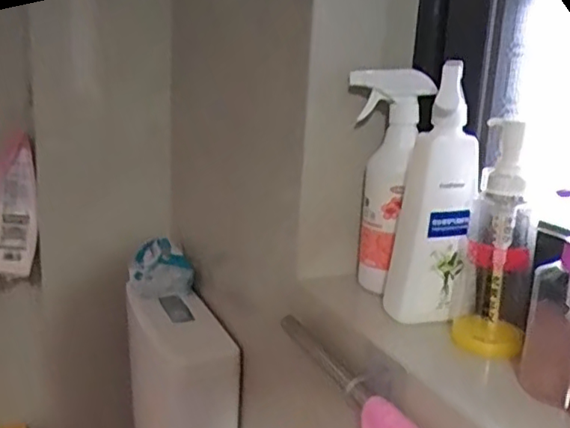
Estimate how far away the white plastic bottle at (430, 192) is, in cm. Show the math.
Edge pixels: (446, 60), (436, 322)
Actual size ≈ 25.1 cm
Apparent size = sqrt((446 - 436)^2 + (322 - 60)^2) = 262 px
Focal length ≈ 610 px
Depth = focal length * actual size / apparent size = 610 * 25.1 / 262 = 58.4 cm
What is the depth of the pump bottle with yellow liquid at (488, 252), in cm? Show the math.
Edge pixels: (524, 121), (482, 357)
Actual size ≈ 21.2 cm
Apparent size = sqrt((524 - 482)^2 + (357 - 121)^2) = 240 px
Depth = focal length * actual size / apparent size = 610 * 21.2 / 240 = 53.9 cm
